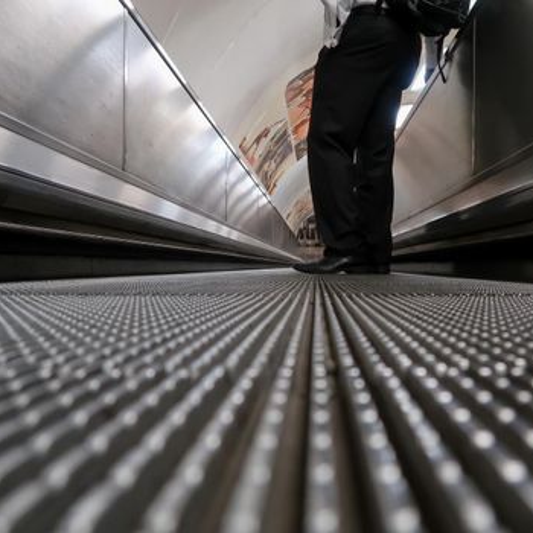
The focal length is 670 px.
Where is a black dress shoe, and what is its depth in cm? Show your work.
Position in the image: (331, 265)
Endpoints: (294, 268), (364, 261)
Size in pixels = √((364 - 294)² + (268 - 261)²) = 70 px
Physical size ≈ 27.5 cm
Distance from the camera = focal length × physical size / size in pixels = 670 × 27.5 / 70 = 263.2 cm
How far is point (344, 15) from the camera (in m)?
2.449
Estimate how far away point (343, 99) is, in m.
2.497
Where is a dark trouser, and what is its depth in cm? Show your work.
Position in the image: (360, 134)
Endpoints: (344, 253), (372, 9)
Size in pixels = √((372 - 344)² + (253 - 9)²) = 246 px
Physical size ≈ 93.4 cm
Distance from the camera = focal length × physical size / size in pixels = 670 × 93.4 / 246 = 254.4 cm
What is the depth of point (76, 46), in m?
2.340
